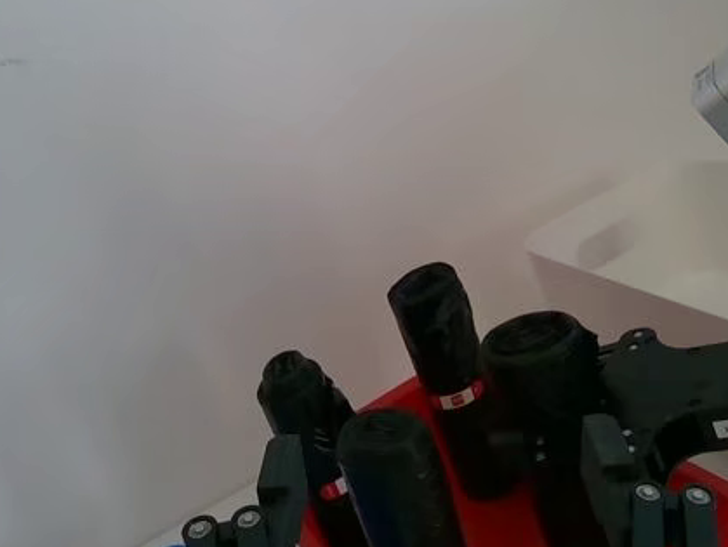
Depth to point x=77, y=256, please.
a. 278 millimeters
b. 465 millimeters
b
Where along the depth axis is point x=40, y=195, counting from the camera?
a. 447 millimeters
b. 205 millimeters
a
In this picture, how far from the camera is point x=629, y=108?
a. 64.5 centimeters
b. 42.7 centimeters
a
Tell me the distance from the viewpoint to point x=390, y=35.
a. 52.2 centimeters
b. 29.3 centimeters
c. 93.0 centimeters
a
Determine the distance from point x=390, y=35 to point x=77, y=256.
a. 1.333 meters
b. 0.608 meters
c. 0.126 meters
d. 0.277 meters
d
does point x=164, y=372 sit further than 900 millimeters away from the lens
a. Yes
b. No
b
